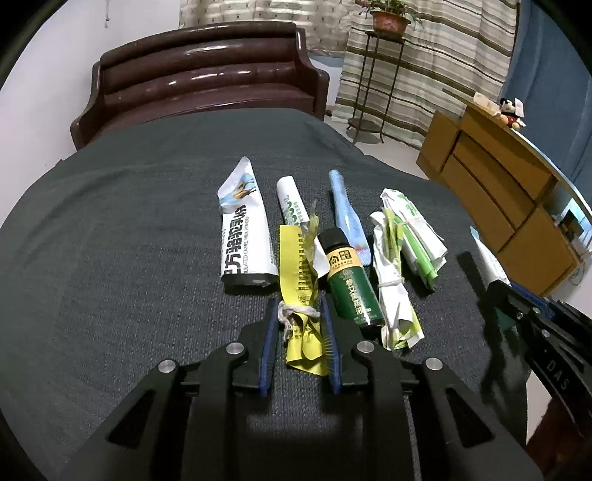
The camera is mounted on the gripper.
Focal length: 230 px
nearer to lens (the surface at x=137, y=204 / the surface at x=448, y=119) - the surface at x=137, y=204
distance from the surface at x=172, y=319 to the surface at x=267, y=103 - 159.0 cm
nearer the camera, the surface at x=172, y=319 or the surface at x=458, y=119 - the surface at x=172, y=319
